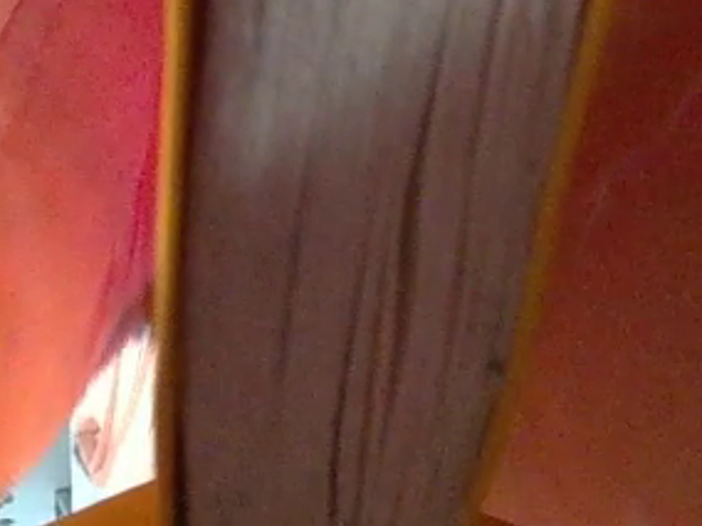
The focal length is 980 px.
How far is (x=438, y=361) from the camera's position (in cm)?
5.9

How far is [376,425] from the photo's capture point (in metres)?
0.059

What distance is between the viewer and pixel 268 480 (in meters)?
0.059

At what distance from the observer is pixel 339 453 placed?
0.197 ft

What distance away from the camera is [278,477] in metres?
0.059

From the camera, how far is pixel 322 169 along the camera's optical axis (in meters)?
0.053

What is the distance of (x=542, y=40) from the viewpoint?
5.3cm

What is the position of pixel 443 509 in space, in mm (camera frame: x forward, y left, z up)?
(63, -6, -15)

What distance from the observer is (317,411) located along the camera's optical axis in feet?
0.192

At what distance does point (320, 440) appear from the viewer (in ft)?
0.195
